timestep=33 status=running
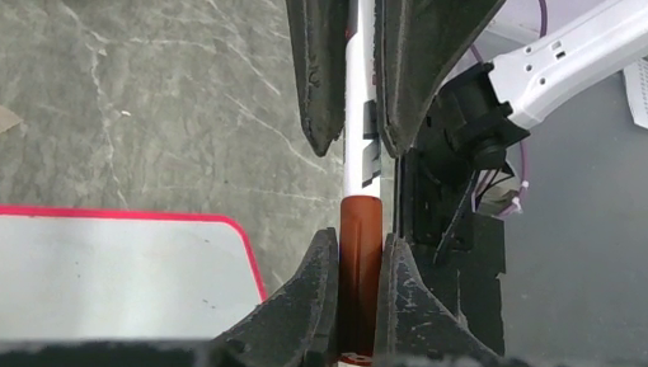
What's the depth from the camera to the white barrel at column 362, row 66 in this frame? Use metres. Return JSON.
{"estimate_m": 0.147}
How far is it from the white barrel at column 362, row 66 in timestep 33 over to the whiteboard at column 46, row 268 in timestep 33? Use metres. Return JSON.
{"estimate_m": 0.278}
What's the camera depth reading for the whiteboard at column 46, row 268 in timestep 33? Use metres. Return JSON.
{"estimate_m": 0.348}
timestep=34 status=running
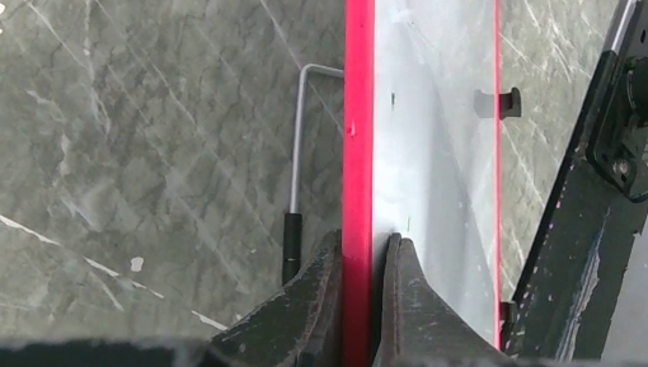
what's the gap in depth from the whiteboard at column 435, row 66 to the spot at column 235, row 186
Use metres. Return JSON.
{"estimate_m": 0.119}
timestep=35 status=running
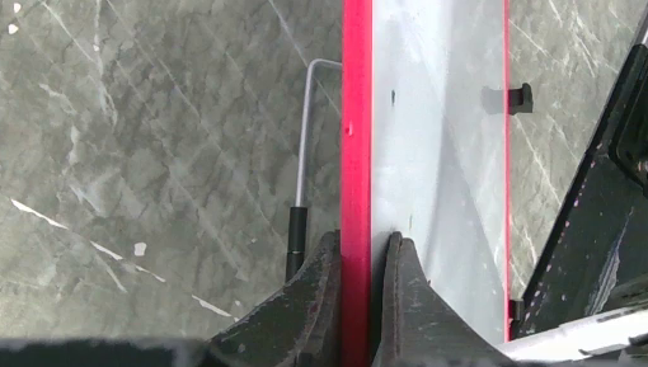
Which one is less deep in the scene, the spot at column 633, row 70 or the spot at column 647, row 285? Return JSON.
{"estimate": "spot at column 647, row 285"}
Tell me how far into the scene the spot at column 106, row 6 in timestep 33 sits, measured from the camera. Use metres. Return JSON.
{"estimate_m": 0.603}
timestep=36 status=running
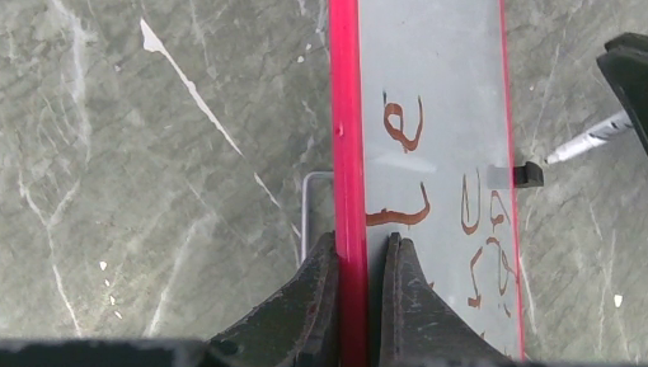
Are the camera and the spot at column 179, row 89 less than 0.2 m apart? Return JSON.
{"estimate": false}
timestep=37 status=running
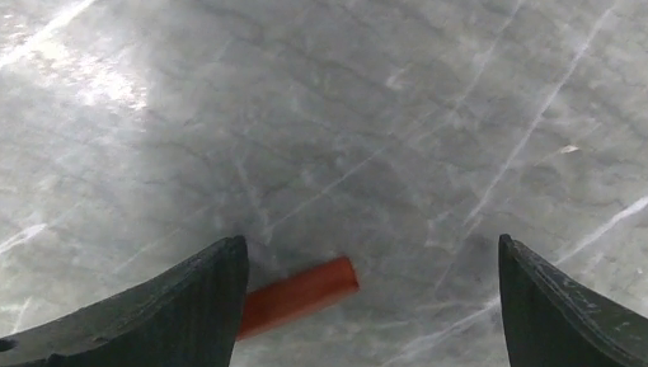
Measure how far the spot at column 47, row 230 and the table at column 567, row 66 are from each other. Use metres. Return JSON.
{"estimate_m": 0.144}
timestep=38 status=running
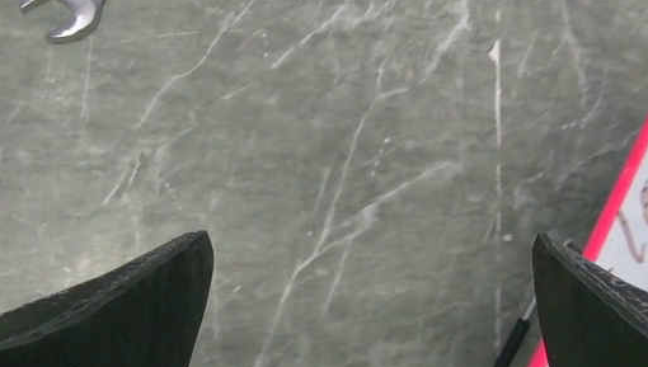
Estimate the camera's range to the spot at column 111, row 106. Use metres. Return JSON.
{"estimate_m": 0.386}
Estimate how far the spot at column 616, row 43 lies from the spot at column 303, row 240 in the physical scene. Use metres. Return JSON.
{"estimate_m": 0.370}
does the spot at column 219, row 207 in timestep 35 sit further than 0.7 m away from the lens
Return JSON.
{"estimate": false}
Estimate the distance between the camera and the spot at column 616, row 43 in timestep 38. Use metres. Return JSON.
{"estimate_m": 0.510}
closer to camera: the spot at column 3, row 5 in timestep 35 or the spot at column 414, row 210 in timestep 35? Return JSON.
{"estimate": "spot at column 414, row 210 in timestep 35"}
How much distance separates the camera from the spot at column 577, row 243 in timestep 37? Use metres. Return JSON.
{"estimate_m": 0.165}
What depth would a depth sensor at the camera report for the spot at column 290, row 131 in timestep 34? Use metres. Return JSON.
{"estimate_m": 0.329}
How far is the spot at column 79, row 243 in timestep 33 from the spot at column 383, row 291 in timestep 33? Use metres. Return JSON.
{"estimate_m": 0.318}
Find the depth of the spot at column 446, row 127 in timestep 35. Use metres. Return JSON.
{"estimate_m": 0.202}
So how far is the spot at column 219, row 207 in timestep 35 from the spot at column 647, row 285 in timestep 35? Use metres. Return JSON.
{"estimate_m": 0.232}
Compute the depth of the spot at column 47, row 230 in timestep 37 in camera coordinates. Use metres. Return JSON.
{"estimate_m": 0.151}
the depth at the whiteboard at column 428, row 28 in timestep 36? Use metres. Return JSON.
{"estimate_m": 0.200}
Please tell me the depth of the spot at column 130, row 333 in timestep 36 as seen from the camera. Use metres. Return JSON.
{"estimate_m": 0.330}
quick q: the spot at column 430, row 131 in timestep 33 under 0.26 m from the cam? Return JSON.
{"estimate": false}
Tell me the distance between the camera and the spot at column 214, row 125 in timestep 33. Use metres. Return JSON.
{"estimate_m": 0.574}
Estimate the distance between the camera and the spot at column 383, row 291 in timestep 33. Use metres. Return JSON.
{"estimate_m": 0.101}
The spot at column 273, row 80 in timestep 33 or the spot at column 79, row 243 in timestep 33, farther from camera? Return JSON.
{"estimate": "spot at column 273, row 80 in timestep 33"}
